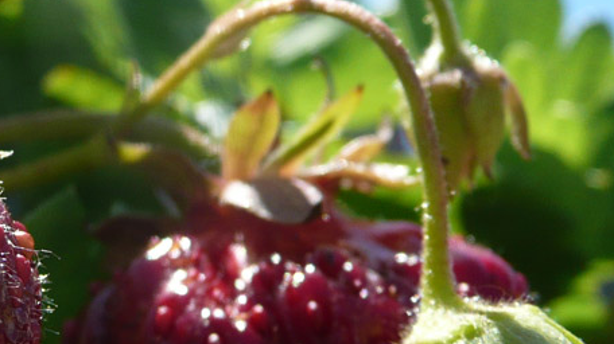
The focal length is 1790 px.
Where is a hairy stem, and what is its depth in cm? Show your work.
Position in the image: (408, 83)
Edges: (221, 14), (457, 293)
Span in the image = √((457 − 221)² + (293 − 14)²) = 365 px
Actual span ≈ 2.2 cm
Depth = focal length × actual span ÷ span in the image = 1790 × 2.2 ÷ 365 = 10.8 cm
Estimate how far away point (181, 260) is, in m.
0.112
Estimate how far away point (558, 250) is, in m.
0.149
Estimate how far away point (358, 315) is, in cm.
10.7
